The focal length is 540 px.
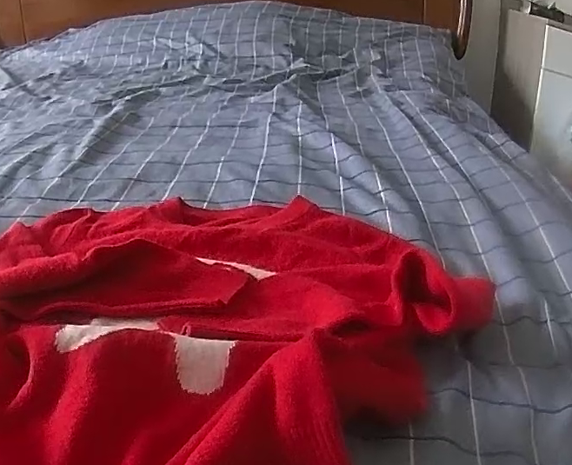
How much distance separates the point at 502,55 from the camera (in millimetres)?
1884

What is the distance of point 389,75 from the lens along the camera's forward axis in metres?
1.367

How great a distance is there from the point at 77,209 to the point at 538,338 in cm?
45.4

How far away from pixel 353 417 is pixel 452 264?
25.0 centimetres

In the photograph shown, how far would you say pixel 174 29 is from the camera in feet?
5.005

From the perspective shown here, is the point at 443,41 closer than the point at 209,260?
No

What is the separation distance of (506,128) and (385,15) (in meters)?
0.574

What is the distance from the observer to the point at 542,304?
447 millimetres

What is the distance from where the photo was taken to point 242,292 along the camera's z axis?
399 millimetres

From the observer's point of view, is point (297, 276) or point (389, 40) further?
point (389, 40)

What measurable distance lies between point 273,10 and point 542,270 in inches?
51.84

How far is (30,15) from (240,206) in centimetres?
179.5

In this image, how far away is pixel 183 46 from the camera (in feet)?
4.751

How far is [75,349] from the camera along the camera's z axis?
29.3cm

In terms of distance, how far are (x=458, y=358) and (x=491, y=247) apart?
184 mm

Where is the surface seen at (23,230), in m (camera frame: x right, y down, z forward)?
(-0.246, -0.009, 0.466)

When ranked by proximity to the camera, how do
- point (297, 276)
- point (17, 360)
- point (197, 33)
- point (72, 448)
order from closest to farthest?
point (72, 448) < point (17, 360) < point (297, 276) < point (197, 33)

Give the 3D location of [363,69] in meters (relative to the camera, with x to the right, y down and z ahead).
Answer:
(0.224, -0.446, 1.403)

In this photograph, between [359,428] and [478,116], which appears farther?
[478,116]

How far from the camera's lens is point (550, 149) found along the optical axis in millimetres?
1603

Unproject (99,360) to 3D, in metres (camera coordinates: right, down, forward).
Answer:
(-0.106, 0.072, 0.285)

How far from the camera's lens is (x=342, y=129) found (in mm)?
862

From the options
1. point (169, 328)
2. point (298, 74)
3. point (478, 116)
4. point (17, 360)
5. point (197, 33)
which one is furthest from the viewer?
point (197, 33)
